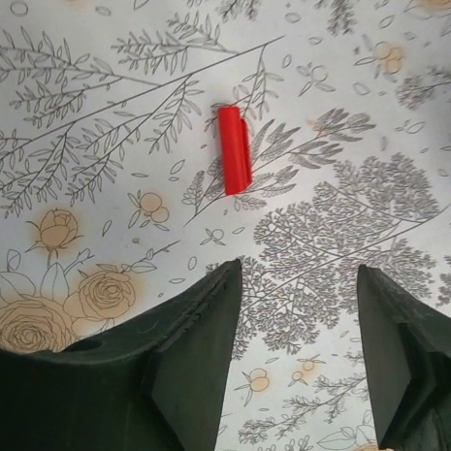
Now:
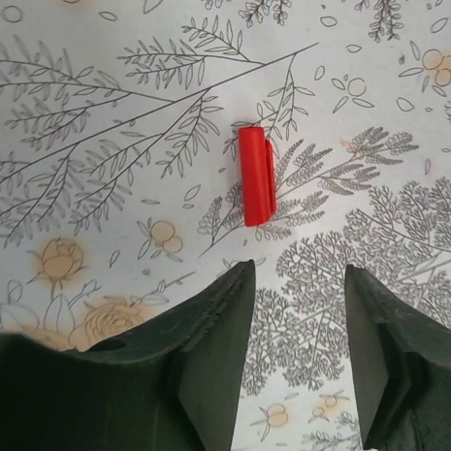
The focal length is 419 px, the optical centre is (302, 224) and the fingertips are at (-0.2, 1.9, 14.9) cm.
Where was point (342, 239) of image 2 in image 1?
[312, 209]
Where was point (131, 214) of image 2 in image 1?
[122, 187]
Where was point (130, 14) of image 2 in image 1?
[122, 9]
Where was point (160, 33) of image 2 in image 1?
[148, 26]
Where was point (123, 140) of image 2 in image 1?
[115, 119]
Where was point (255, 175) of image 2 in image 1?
[233, 151]
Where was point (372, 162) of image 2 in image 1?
[336, 139]
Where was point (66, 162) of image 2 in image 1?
[64, 139]
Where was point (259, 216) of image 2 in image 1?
[237, 188]
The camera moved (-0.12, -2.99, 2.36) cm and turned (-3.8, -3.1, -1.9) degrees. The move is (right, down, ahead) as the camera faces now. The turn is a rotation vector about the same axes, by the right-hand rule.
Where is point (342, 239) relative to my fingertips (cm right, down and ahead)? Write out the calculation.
In image 1: (312, 209)
Lens distortion: small
With the camera's turn undone = (312, 209) rotated by (3.8, 3.1, 1.9) degrees = (336, 182)
Shift in y = 182 - 239 = -57 px
Pixels from centre = 182 - 224 = -42 px
Depth = (focal length × move down - pixels from centre × move ahead) / shift = (419 × (-2.99) - (-42) × 2.36) / (-57) = (-1252.81 - (-99.12)) / (-57) = -1153.69 / (-57) = 20.2 cm
Right of the camera = (x - centre x) × depth / focal length = (342 - 302) × 20.2 / 419 = 1.9 cm
Down from the camera = (y - centre y) × depth / focal length = (239 - 224) × 20.2 / 419 = 0.7 cm
From the fingertips = (right, down, depth) - fingertips = (1.9, 0.7, 20.2) - (-0.2, 1.9, 14.9) = (2.1, -1.2, 5.3) cm
Between the fingers? no
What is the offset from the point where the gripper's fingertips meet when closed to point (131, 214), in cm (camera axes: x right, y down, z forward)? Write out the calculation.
In image 1: (122, 187)
Lens distortion: small
With the camera's turn undone = (122, 187) rotated by (3.8, 3.1, 1.9) degrees = (149, 154)
Shift in y = 154 - 214 = -60 px
Pixels from centre = 154 - 224 = -70 px
Depth = (focal length × move down - pixels from centre × move ahead) / shift = (419 × (-2.99) - (-70) × 2.36) / (-60) = (-1252.81 - (-165.2)) / (-60) = -1087.61 / (-60) = 18.1 cm
Right of the camera = (x - centre x) × depth / focal length = (131 - 302) × 18.1 / 419 = -7.4 cm
Down from the camera = (y - centre y) × depth / focal length = (214 - 224) × 18.1 / 419 = -0.4 cm
From the fingertips = (right, down, depth) - fingertips = (-7.4, -0.4, 18.1) - (-0.2, 1.9, 14.9) = (-7.2, -2.3, 3.2) cm
Between the fingers? no
